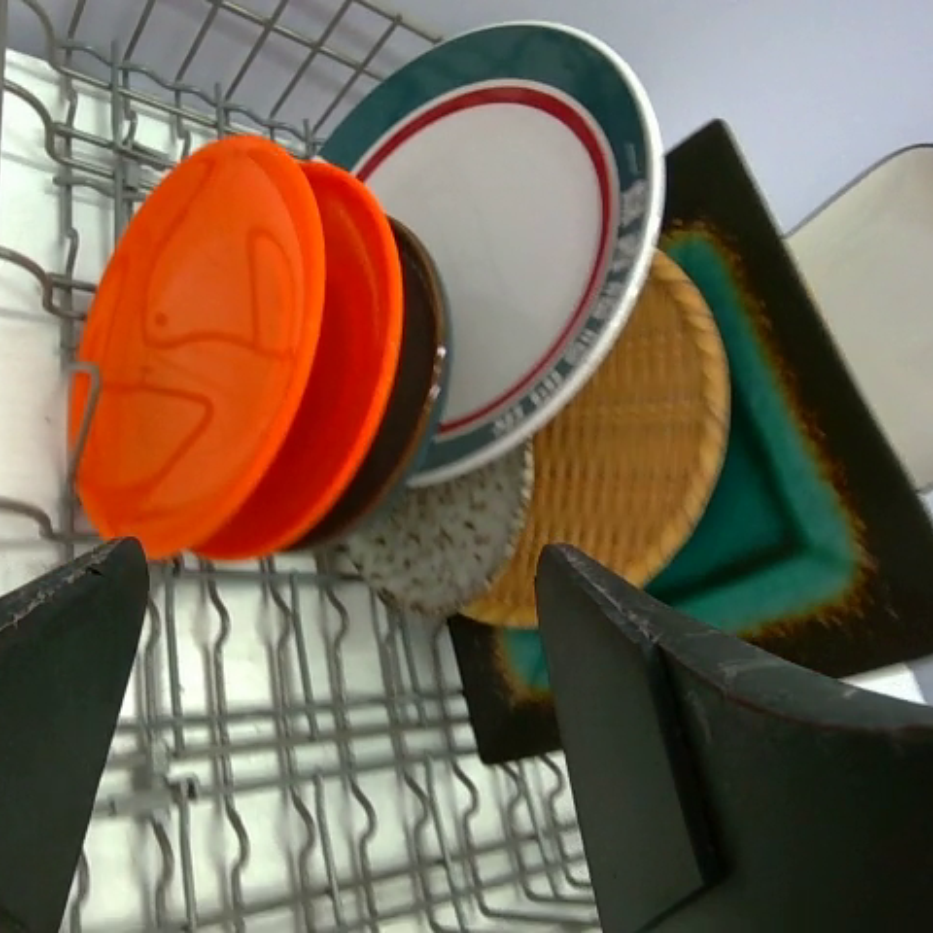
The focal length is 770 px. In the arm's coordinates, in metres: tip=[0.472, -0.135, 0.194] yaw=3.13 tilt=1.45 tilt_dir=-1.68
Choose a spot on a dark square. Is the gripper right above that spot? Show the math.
Dark square: at (786, 486)
Going straight down, the gripper lands at: (73, 719)
Error right in the image: about 0.177 m
Error up in the image: about 0.069 m
Image right, in the arm's axes = (cos(yaw), sin(yaw)) = (cos(3.13), sin(3.13)) = (-1.000, 0.012)
Image up, in the arm's axes = (-sin(yaw), cos(yaw)) = (-0.012, -1.000)
Move = error right * image right + error up * image up = 0.177 * (-1.000, 0.012) + 0.069 * (-0.012, -1.000) = (-0.178, -0.067) m
Goal = tip + move = (0.472, -0.135) + (-0.178, -0.067) = (0.294, -0.202) m
Length of the move = sqrt((-0.178)^2 + (-0.067)^2) = 0.190 m
Lined up (within 0.02 m)? 0.190 >= 0.02, so no
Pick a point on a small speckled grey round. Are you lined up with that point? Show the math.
Small speckled grey round: at (438, 551)
Going straight down, the gripper lands at: (73, 719)
Error right in the image: about 0.117 m
Error up in the image: about 0.072 m
Image right, in the arm's axes = (cos(yaw), sin(yaw)) = (cos(3.13), sin(3.13)) = (-1.000, 0.012)
Image up, in the arm's axes = (-sin(yaw), cos(yaw)) = (-0.012, -1.000)
Move = error right * image right + error up * image up = 0.117 * (-1.000, 0.012) + 0.072 * (-0.012, -1.000) = (-0.118, -0.071) m
Goal = tip + move = (0.472, -0.135) + (-0.118, -0.071) = (0.354, -0.206) m
Length of the move = sqrt((-0.118)^2 + (-0.071)^2) = 0.138 m
Lined up (within 0.02 m)? 0.138 >= 0.02, so no
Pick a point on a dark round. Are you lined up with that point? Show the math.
Dark round: at (424, 350)
Going straight down, the gripper lands at: (73, 719)
Error right in the image: about 0.059 m
Error up in the image: about 0.107 m
Image right, in the arm's axes = (cos(yaw), sin(yaw)) = (cos(3.13), sin(3.13)) = (-1.000, 0.012)
Image up, in the arm's axes = (-sin(yaw), cos(yaw)) = (-0.012, -1.000)
Move = error right * image right + error up * image up = 0.059 * (-1.000, 0.012) + 0.107 * (-0.012, -1.000) = (-0.060, -0.106) m
Goal = tip + move = (0.472, -0.135) + (-0.060, -0.106) = (0.412, -0.241) m
Length of the move = sqrt((-0.060)^2 + (-0.106)^2) = 0.122 m
Lined up (within 0.02 m)? 0.122 >= 0.02, so no
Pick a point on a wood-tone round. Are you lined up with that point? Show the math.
Wood-tone round: at (642, 467)
Going straight down, the gripper lands at: (73, 719)
Error right in the image: about 0.162 m
Error up in the image: about 0.093 m
Image right, in the arm's axes = (cos(yaw), sin(yaw)) = (cos(3.13), sin(3.13)) = (-1.000, 0.012)
Image up, in the arm's axes = (-sin(yaw), cos(yaw)) = (-0.012, -1.000)
Move = error right * image right + error up * image up = 0.162 * (-1.000, 0.012) + 0.093 * (-0.012, -1.000) = (-0.163, -0.091) m
Goal = tip + move = (0.472, -0.135) + (-0.163, -0.091) = (0.309, -0.226) m
Length of the move = sqrt((-0.163)^2 + (-0.091)^2) = 0.187 m
Lined up (within 0.02 m)? 0.187 >= 0.02, so no
